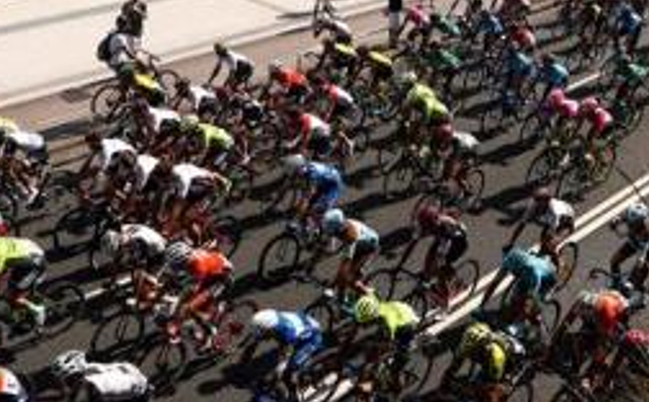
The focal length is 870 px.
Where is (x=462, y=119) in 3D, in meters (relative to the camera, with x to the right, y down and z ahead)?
(2.69, -1.65, 17.96)

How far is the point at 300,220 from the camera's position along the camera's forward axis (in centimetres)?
1228

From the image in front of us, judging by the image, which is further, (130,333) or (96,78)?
(96,78)

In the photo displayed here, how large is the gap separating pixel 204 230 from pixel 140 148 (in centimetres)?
267

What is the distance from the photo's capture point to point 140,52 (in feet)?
59.5

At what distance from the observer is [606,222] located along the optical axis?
14.6 metres

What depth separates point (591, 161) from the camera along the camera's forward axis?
15.4m

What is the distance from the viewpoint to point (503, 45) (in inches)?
729

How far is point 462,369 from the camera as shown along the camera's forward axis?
36.0 feet

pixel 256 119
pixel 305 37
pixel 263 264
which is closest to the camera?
pixel 263 264

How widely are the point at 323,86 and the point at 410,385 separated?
21.7ft

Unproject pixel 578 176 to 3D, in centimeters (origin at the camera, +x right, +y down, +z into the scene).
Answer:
(418, -46, 1547)

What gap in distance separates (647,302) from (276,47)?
11479mm

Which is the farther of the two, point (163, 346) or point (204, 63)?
point (204, 63)

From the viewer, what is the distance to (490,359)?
29.4ft

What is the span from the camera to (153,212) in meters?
11.9

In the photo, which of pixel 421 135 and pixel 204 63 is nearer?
pixel 421 135

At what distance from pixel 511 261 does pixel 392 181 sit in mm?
5152

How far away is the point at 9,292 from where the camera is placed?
9.92 m

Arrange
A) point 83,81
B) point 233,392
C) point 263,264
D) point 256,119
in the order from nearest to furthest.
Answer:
point 233,392 → point 263,264 → point 256,119 → point 83,81

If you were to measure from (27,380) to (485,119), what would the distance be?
36.2 feet

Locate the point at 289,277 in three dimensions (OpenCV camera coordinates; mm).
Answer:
(-508, 1029, 12202)

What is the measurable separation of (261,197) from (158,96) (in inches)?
96.4
